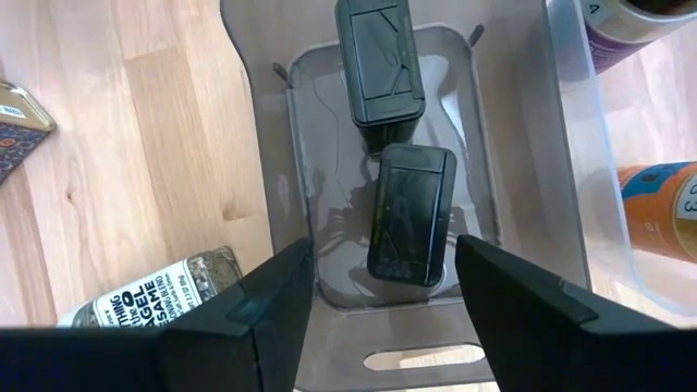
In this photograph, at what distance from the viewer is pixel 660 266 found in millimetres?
213

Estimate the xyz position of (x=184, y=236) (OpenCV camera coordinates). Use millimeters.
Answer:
(-113, 27, 246)

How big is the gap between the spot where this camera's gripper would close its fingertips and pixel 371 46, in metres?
0.091

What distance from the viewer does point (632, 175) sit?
0.593ft

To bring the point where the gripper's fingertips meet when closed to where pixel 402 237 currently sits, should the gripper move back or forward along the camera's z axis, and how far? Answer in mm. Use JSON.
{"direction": "forward", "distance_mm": 34}

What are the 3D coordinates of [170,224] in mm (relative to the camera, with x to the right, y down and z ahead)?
(-123, 19, 247)

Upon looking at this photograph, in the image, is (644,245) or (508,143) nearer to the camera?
(644,245)

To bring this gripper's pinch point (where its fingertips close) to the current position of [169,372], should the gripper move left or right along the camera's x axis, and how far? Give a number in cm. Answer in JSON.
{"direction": "left", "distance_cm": 2.9}

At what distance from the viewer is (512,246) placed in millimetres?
222

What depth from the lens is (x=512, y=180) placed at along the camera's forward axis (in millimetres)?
223

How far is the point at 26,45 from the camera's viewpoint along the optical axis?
0.260m

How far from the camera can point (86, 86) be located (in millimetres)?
255

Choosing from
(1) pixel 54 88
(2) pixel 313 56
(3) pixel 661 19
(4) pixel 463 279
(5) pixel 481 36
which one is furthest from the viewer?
(1) pixel 54 88

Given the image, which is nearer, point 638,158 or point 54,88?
point 638,158

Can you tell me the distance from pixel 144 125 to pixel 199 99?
0.045m

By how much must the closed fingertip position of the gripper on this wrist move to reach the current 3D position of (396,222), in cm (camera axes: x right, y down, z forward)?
(1.0, -0.8, 3.5)

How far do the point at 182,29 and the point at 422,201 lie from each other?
8.52 inches

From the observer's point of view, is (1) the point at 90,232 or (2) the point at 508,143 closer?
(2) the point at 508,143

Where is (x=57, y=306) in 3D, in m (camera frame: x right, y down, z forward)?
(-0.212, 0.080, 0.256)

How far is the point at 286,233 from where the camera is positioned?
0.238 metres

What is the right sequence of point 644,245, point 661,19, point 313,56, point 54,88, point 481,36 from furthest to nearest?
point 54,88
point 313,56
point 481,36
point 644,245
point 661,19

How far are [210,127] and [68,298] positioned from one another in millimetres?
164

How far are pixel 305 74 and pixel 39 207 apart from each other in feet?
0.719

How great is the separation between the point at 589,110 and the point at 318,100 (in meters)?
0.153

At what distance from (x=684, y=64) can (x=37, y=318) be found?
1.532 feet

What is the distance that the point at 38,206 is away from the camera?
0.258 m

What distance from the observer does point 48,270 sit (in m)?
0.257
